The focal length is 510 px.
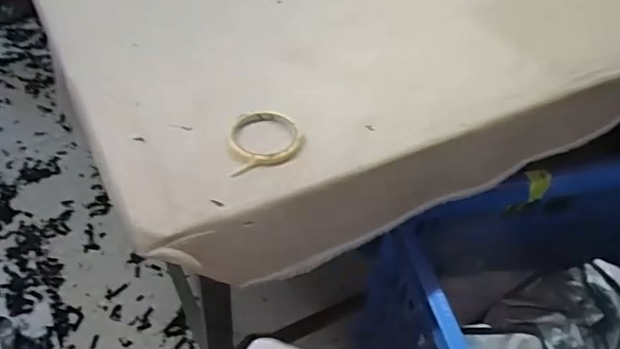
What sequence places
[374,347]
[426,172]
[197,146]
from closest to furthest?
1. [197,146]
2. [426,172]
3. [374,347]

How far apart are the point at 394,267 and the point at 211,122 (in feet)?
1.384

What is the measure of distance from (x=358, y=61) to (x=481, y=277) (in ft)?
1.487

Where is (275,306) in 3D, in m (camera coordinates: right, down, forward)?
(-0.085, 0.322, 1.241)

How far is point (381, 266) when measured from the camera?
95.2 cm

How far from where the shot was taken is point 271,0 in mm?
903

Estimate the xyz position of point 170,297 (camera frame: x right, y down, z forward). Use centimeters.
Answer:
(-35.3, 31.1, 128.6)

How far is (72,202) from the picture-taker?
1.491 metres

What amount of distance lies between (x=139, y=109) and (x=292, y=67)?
280mm

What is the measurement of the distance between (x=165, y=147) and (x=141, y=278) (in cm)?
79.3

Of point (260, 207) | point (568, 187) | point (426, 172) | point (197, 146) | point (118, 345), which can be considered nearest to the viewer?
point (260, 207)

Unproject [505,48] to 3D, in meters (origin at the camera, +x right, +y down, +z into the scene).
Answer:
(0.337, -0.219, 0.897)

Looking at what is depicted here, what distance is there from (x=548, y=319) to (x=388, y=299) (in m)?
0.269

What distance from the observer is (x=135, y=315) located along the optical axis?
1.255 m

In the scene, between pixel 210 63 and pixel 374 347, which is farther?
pixel 374 347

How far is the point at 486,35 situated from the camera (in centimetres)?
90.9

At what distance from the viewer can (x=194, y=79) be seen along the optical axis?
0.737m

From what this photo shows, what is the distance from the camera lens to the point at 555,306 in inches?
34.01

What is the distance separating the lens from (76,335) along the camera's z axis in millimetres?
1197

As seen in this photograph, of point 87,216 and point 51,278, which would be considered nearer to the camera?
point 51,278

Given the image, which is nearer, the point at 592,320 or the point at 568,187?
the point at 592,320

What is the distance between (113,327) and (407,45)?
3.062 ft

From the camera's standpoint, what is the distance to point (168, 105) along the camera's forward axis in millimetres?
681
